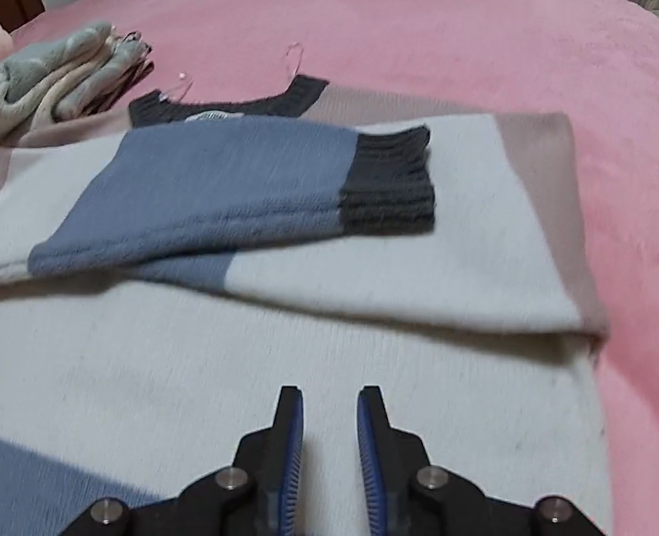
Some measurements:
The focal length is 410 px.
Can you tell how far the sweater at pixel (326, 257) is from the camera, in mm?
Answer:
190 millimetres
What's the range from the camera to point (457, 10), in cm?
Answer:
42.7 centimetres
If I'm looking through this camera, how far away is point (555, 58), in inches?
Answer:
12.6 inches
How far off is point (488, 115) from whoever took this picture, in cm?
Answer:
24.6 centimetres
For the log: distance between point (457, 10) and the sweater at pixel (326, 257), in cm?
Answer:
43.3 centimetres
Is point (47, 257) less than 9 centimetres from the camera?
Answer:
no
